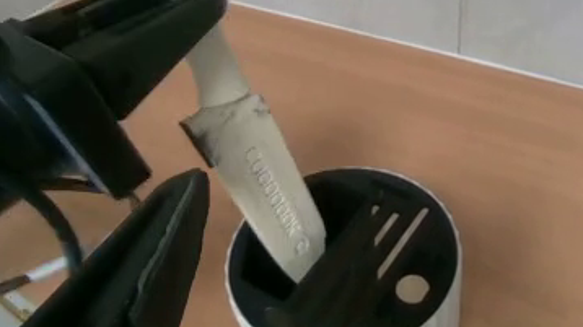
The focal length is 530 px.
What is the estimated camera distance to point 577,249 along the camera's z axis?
0.512m

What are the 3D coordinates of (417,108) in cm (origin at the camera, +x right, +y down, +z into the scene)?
(18.0, -7.8, 74.0)

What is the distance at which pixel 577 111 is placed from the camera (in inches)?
25.81

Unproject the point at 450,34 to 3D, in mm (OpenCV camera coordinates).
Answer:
(233, -189, 761)

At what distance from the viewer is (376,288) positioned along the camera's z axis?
0.309 m

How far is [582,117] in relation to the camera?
64.9cm

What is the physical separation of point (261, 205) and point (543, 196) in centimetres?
40.0

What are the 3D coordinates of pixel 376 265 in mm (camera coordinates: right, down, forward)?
(53, 63, 319)

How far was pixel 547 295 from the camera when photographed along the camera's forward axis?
0.481 meters

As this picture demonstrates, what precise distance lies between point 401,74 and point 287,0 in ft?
0.846

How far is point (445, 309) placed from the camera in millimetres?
300

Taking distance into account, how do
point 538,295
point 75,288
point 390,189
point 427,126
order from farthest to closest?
point 427,126
point 538,295
point 390,189
point 75,288

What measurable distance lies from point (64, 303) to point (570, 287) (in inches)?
20.09

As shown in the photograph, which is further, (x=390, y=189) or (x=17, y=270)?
(x=17, y=270)

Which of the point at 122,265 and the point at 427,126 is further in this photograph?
the point at 427,126

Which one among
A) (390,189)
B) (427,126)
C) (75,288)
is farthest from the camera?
(427,126)

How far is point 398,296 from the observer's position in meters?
0.302

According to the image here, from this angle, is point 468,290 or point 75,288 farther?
point 468,290

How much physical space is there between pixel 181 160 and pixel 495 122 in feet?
1.388

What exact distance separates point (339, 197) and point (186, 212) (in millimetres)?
259

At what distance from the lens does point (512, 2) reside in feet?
2.180

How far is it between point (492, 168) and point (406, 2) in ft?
0.964

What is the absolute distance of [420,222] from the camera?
33.4cm
